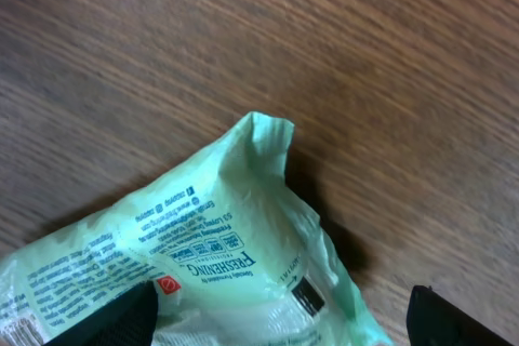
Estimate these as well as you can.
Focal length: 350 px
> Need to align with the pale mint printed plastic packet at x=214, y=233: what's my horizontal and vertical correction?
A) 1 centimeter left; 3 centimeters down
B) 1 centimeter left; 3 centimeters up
B) 1 centimeter left; 3 centimeters up
